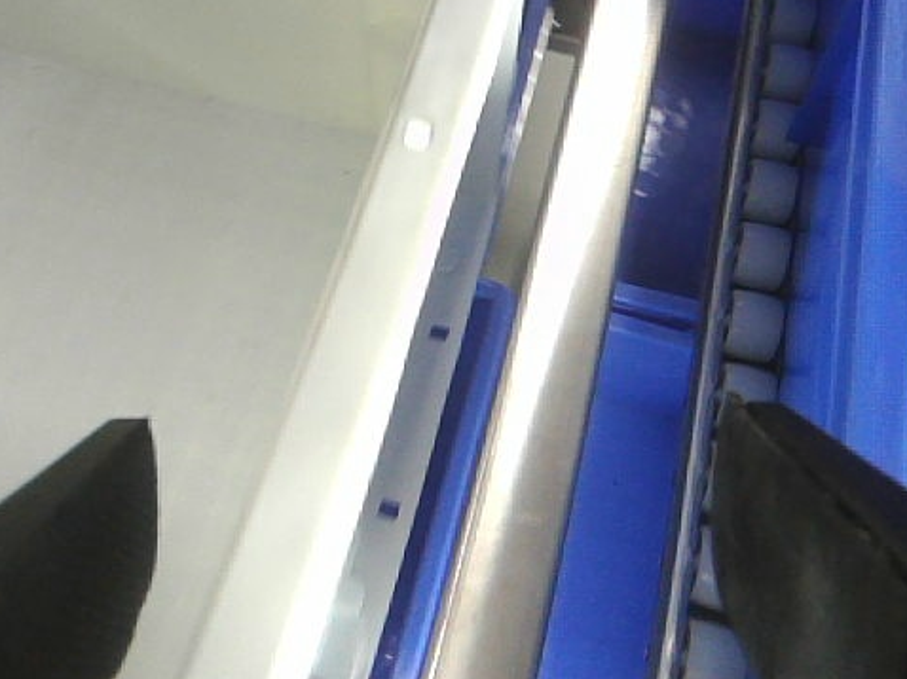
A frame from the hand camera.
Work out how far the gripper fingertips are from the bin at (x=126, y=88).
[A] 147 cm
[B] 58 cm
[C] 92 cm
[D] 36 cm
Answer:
D
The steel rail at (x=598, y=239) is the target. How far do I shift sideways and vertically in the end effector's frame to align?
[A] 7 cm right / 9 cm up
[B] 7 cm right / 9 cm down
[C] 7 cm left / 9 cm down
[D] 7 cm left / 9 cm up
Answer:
B
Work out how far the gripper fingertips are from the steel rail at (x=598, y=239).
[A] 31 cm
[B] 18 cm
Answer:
A
